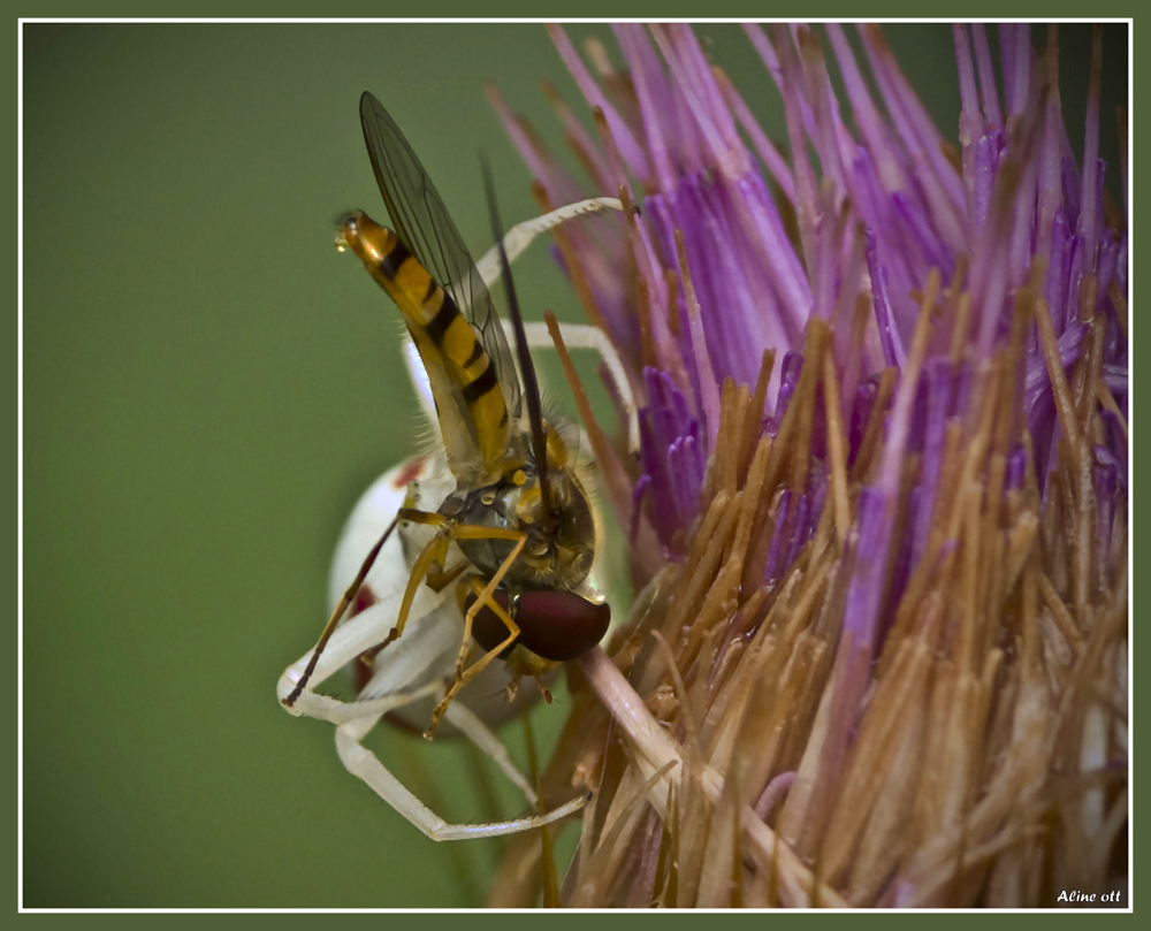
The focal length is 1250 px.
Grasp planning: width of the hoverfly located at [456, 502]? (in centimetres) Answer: 0.4 cm
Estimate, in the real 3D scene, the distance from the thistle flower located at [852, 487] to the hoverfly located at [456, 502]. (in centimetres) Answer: 0.8 cm
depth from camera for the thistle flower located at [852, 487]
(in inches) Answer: 1.0 in
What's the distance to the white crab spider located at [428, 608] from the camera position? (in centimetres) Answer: 2.7 cm
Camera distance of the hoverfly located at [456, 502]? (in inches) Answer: 0.9 in
